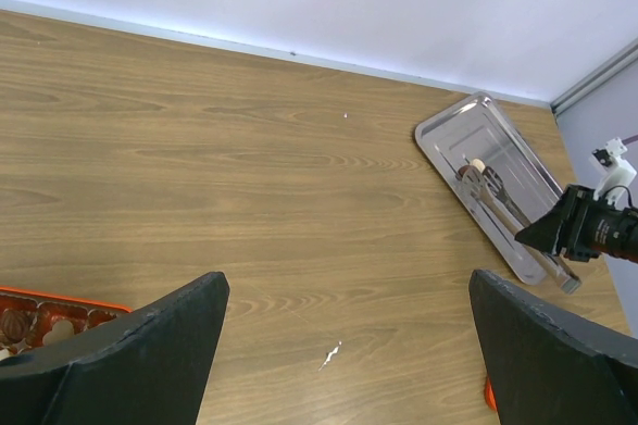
| lateral gap to the small white scrap near (x=334, y=351) (millimetres; count right as positive) | -20 |
| fingertips to the small white scrap near (x=334, y=351) along approach axis (millimetres) | 144 |
